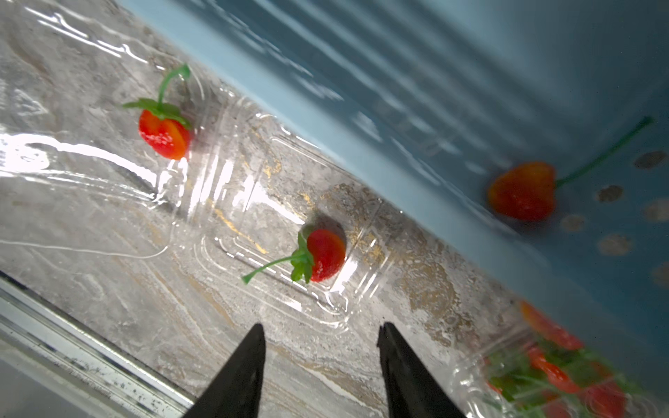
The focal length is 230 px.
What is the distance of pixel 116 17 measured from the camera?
116 millimetres

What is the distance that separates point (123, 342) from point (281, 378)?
0.131 metres

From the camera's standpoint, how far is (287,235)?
5.47 inches

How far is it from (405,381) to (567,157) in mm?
121

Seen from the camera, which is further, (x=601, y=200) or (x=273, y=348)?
(x=273, y=348)

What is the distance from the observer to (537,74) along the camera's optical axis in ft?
0.333

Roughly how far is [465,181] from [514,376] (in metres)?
0.117

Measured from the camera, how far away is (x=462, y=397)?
159 millimetres

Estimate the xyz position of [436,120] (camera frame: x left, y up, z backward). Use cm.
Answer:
(-5.3, 3.8, -11.2)

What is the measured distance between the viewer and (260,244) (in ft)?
0.469

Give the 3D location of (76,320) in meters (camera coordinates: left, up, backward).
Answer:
(0.202, -0.086, -0.189)

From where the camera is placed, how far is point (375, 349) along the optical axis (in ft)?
0.512

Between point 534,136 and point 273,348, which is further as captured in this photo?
point 273,348

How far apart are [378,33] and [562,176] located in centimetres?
10.7

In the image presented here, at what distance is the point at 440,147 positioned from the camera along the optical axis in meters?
0.115

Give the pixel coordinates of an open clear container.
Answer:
[232, 203]

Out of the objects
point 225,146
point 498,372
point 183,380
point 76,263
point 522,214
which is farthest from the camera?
point 183,380

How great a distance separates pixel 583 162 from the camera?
109 millimetres
